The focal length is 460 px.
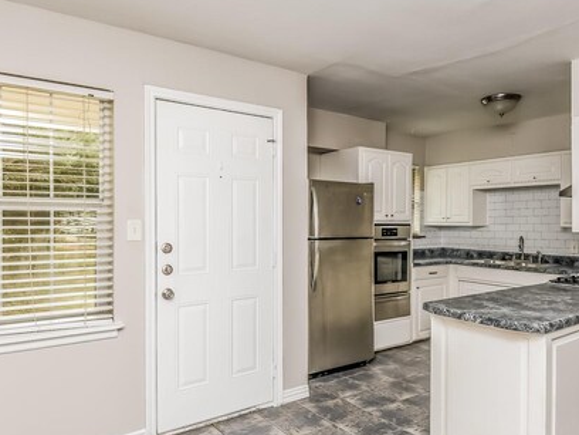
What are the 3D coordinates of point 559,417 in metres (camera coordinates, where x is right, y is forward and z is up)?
(1.20, 1.94, -0.88)

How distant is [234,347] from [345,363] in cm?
130

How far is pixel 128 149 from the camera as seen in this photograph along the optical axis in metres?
2.84

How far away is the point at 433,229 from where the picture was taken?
5939 millimetres

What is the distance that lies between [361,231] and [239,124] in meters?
1.56

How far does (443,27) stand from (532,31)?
0.53m

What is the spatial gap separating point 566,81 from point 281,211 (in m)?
2.43

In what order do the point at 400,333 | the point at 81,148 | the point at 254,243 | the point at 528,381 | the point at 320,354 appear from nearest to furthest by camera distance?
the point at 528,381
the point at 81,148
the point at 254,243
the point at 320,354
the point at 400,333

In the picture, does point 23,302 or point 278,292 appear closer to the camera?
point 23,302

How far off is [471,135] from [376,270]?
2.28 metres

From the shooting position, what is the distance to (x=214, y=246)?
3157 millimetres

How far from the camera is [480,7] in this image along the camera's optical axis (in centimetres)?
234

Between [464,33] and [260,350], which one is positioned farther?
[260,350]

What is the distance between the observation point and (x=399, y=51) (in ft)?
9.89

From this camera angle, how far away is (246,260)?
10.8 feet

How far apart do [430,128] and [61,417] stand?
465 cm

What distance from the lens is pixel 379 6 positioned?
239cm

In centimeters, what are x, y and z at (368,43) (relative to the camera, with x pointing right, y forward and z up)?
(50, 290, 109)

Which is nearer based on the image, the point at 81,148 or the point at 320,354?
the point at 81,148

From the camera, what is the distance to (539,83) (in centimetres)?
354

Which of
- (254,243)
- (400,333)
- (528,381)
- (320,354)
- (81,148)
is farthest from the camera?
(400,333)

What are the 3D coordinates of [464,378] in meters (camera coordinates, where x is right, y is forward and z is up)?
(0.87, 2.20, -0.80)

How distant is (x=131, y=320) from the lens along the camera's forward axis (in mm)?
2847
